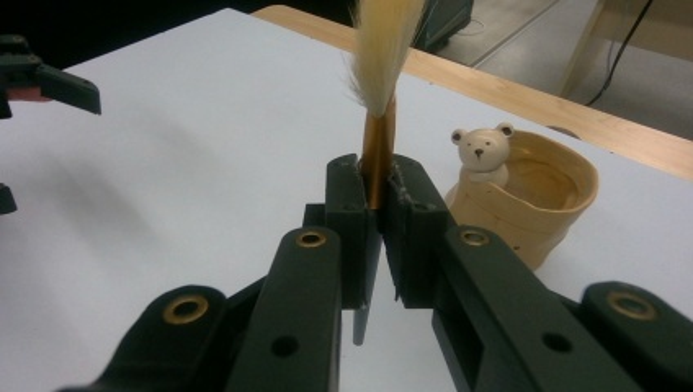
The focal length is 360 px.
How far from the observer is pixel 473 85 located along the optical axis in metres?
0.462

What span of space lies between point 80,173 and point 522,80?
6.122 ft

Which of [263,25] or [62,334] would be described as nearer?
[62,334]

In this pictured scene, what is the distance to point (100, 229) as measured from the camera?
0.968ft

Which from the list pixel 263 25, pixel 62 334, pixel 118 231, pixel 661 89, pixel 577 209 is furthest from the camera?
pixel 661 89

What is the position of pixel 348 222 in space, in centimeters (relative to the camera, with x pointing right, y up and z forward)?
(0.1, -0.6, 8.2)

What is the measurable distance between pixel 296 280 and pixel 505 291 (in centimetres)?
3.6

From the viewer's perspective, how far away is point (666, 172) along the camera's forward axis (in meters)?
0.348

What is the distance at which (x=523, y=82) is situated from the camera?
171.7 centimetres

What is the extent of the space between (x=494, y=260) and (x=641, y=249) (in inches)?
10.89

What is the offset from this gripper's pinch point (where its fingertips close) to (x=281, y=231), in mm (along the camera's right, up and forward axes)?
(-61, -22, 175)

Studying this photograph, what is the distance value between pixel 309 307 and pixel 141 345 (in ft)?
0.083

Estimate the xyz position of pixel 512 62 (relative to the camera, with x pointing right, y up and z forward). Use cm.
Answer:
(87.0, 69.7, 185.0)

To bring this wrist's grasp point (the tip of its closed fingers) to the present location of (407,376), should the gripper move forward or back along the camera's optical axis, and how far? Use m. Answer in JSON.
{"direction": "forward", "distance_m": 0.099}

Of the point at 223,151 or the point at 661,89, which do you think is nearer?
the point at 223,151

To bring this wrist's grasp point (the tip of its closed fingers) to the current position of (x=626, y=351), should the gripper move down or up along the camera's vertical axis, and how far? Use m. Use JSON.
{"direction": "down", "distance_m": 0.017}

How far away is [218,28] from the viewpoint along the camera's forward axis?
1.812 feet

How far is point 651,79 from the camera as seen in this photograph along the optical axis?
5.514 ft

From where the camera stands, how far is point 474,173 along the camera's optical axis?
0.214 meters

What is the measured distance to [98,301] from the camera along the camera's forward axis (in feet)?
0.826

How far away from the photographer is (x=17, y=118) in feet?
1.328

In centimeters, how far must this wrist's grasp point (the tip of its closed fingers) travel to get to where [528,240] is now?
15.0

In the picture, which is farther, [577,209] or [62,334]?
[62,334]

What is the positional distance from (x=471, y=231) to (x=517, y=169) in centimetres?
20.2

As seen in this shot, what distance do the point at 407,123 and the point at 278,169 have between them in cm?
14.5

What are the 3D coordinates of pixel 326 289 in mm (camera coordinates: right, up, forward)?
(-3, -16, 61)

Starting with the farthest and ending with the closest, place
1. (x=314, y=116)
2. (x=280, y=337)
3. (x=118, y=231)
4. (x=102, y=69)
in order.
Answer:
(x=102, y=69), (x=314, y=116), (x=118, y=231), (x=280, y=337)
